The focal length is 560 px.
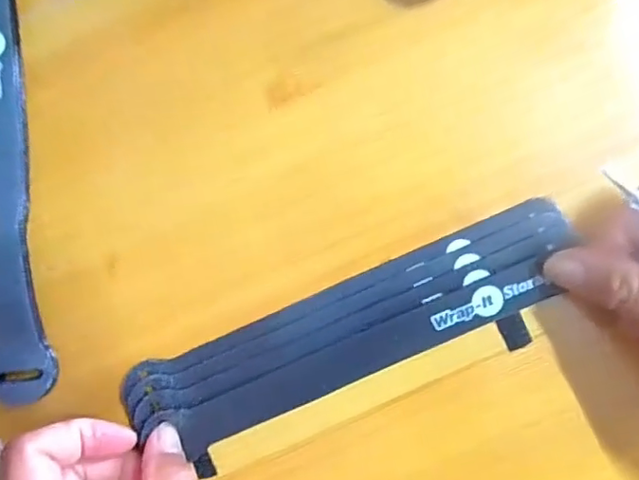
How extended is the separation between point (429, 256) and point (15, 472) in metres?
0.18

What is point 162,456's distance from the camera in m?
0.23

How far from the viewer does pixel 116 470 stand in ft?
0.77

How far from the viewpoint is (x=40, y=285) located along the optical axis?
0.25 m

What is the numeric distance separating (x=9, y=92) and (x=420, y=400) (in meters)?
0.23

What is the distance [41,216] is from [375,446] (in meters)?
0.18

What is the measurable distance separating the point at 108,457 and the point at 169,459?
25 mm

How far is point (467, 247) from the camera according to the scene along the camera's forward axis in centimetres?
23.6

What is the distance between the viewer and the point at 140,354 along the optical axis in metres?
0.25

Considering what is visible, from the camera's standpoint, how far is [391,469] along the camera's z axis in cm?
24.8

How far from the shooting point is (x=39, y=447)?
0.684 ft

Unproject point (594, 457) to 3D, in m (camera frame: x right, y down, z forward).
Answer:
(0.115, 0.090, 0.232)

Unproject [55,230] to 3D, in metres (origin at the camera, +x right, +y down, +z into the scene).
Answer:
(-0.119, -0.004, 0.252)

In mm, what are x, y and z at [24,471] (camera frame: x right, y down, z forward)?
(-106, 84, 201)

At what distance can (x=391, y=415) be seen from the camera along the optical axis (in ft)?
0.79

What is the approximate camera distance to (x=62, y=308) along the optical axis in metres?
0.25

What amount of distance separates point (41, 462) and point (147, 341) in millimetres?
62
